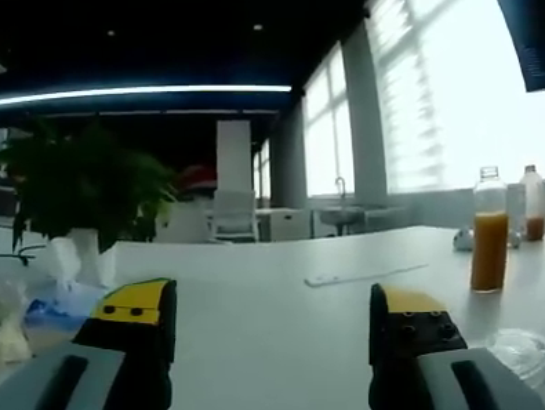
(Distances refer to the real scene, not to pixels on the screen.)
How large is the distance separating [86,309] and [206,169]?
5.21 m

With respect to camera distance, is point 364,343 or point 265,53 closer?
point 364,343

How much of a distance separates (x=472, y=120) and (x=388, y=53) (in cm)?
108.6

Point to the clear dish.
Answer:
(516, 349)

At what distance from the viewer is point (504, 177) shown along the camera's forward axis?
1141 millimetres

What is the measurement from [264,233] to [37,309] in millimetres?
3137

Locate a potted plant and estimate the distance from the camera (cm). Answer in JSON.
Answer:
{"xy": [83, 180], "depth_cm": 37.3}

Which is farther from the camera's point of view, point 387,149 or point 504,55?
point 387,149

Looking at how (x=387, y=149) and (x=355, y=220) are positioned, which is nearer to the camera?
(x=355, y=220)

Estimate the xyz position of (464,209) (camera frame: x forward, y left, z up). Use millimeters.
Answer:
(1438, -1112, -69)

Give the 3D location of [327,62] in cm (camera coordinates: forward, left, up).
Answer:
(341.0, -73.3, 181.6)

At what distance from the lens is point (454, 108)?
1.45 m

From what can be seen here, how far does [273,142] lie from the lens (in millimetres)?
5741

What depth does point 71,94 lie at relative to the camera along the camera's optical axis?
3.38 m

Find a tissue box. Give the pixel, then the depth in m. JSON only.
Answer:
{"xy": [60, 304], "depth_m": 0.242}

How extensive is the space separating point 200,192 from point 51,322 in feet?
16.82

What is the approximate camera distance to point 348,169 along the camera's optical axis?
308.2 centimetres

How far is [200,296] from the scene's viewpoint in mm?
517

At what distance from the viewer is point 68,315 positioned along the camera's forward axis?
0.23 meters

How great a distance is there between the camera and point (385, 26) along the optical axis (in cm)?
200.1
